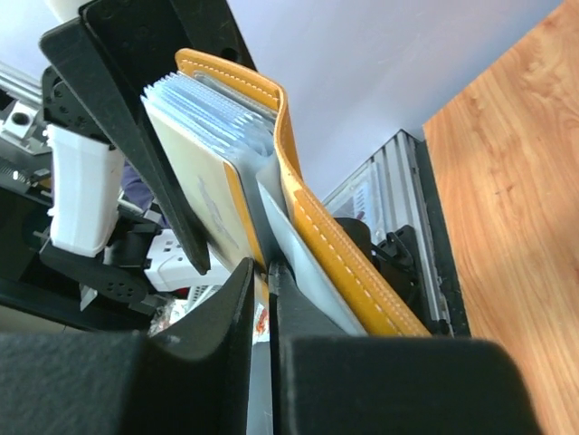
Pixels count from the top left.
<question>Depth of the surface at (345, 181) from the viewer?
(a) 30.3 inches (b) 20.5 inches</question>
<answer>a</answer>
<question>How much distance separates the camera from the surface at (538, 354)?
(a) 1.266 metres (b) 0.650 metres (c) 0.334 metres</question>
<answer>c</answer>
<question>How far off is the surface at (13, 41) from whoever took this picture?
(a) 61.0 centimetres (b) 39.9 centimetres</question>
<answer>a</answer>
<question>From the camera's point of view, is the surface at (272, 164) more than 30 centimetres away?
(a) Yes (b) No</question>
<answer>b</answer>
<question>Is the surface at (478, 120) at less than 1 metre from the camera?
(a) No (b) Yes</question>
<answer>b</answer>
